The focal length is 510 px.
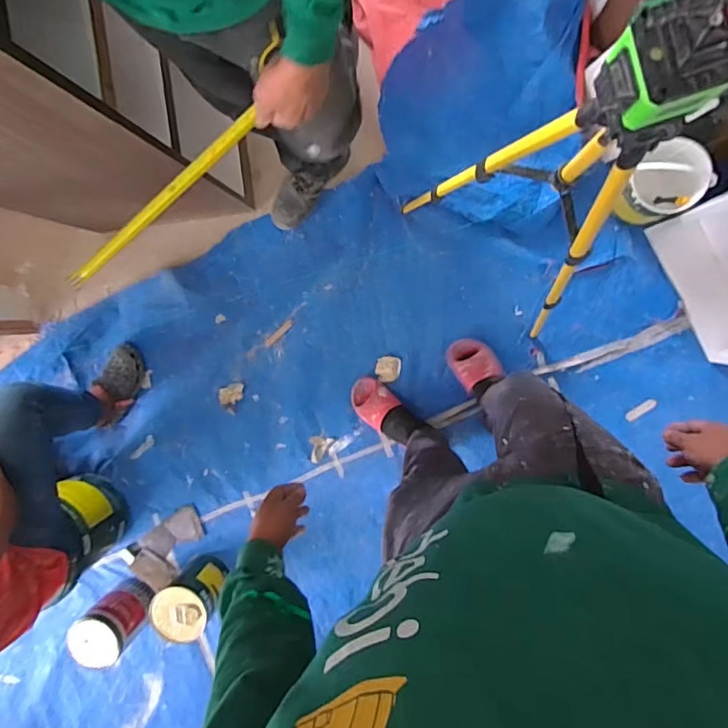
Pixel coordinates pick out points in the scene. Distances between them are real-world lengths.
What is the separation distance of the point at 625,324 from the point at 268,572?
1.245m

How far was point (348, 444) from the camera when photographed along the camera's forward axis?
1.566 meters

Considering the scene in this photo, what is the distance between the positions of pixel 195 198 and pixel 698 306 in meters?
1.517

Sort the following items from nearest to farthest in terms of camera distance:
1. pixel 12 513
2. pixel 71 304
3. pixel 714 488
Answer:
pixel 714 488, pixel 12 513, pixel 71 304

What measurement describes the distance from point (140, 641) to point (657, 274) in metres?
2.006

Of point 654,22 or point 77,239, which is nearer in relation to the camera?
point 654,22

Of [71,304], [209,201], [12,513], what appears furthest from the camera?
[71,304]

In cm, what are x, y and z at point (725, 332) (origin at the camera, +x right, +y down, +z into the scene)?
(103.7, -8.9, 145.8)

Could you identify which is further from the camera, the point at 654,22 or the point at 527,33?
the point at 527,33

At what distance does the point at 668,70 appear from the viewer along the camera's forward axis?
420mm

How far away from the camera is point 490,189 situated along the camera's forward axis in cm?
140.0

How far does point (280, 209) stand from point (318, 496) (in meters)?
0.876

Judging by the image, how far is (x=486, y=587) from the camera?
29.7 cm

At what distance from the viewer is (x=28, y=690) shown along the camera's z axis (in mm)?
1782

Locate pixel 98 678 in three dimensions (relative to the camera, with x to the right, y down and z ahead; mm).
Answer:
(-905, 1072, 1735)

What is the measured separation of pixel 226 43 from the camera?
72.5cm

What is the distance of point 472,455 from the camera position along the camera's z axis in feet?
4.955

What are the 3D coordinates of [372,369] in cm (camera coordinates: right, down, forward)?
(2.5, 1.7, 152.6)

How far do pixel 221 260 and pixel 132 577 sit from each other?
3.533 feet

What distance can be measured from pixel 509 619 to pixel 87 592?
1881 mm

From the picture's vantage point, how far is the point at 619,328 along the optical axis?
145.4 cm

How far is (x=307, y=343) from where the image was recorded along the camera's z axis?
1.544 metres

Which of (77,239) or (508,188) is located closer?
(508,188)
